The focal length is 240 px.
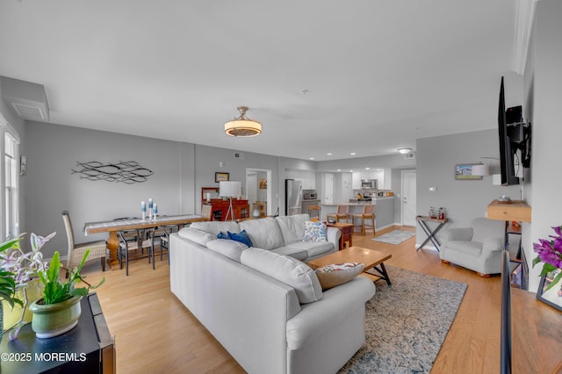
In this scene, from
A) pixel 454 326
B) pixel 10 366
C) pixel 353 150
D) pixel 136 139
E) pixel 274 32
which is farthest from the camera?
pixel 353 150

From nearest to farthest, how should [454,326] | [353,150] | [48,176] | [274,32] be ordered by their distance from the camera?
[274,32], [454,326], [48,176], [353,150]

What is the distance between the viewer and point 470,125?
4.38 m

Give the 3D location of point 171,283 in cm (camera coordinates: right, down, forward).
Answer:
(-138, 122, 307)

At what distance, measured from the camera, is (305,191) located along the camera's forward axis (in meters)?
10.0

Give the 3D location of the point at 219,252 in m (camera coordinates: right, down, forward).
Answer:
(-0.57, 0.61, 2.26)

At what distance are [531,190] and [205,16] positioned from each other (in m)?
2.42

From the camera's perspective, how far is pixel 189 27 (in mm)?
1773

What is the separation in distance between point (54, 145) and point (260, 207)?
552 cm

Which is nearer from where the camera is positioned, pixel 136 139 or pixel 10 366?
pixel 10 366

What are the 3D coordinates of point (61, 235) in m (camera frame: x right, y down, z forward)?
(-4.08, 0.90, 4.51)

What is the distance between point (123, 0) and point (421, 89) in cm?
291

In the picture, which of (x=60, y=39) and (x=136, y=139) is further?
(x=136, y=139)

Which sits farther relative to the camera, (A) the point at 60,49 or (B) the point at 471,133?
(B) the point at 471,133

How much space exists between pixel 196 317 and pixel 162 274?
5.35ft

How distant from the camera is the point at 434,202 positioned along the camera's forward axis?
520 centimetres

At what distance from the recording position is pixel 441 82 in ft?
8.63

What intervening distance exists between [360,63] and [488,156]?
4.00 meters

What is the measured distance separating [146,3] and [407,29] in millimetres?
1792

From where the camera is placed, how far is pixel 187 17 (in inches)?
66.1

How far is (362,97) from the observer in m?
3.08

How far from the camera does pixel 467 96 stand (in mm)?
3008

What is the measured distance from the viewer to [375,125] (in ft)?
14.5
